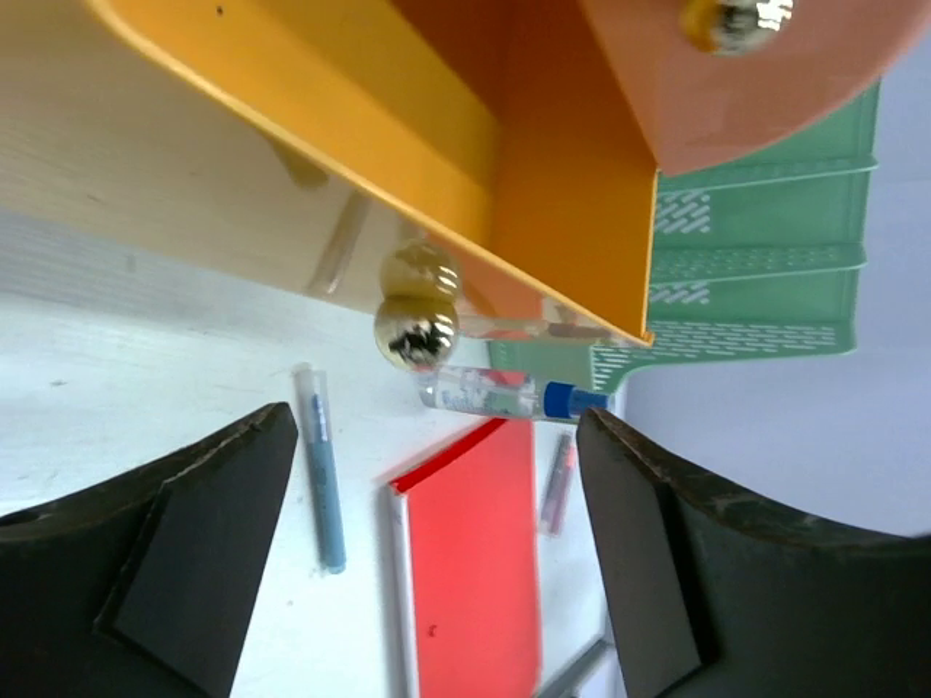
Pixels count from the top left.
From the camera's view, does putting your hand on the right side of the blue pen at (312, 381) and pushing move the blue pen at (312, 381) toward the red folder at (463, 505)? no
With scissors working down from the picture's top, which of the bottle at (476, 391) or the red folder at (463, 505) do they reach first? the bottle
Packing a shelf left to right in the order shown in the photo, does the blue pen at (312, 381) go in before or after the red folder at (463, 505)? before
